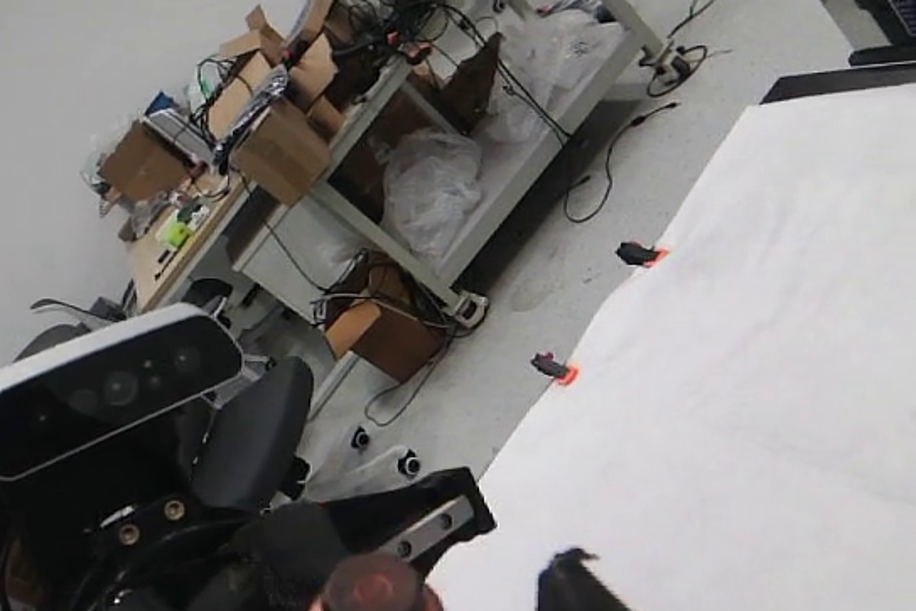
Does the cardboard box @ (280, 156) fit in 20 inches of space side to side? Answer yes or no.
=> yes
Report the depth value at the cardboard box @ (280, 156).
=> about 90.0 inches
